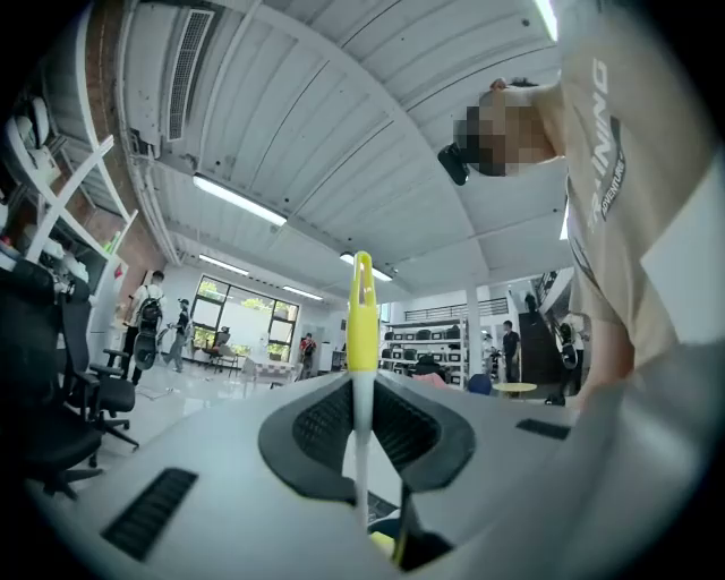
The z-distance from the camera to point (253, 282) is 518.5 cm.
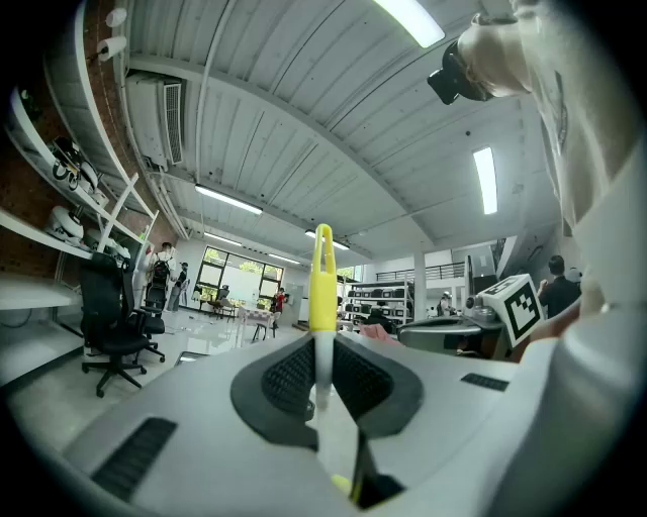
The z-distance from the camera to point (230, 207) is 318.7 cm.
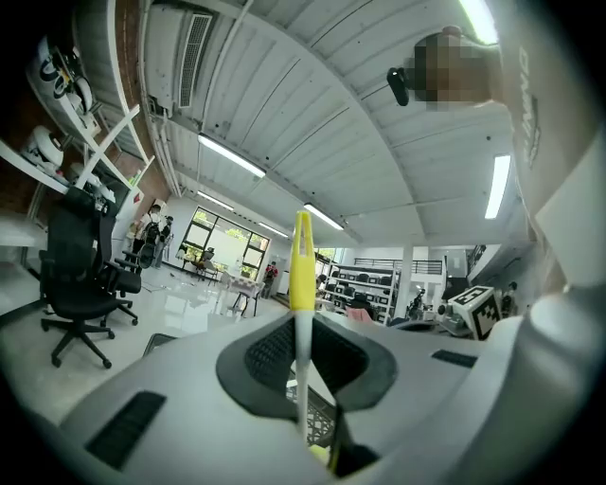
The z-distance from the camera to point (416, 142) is 126.4 cm.
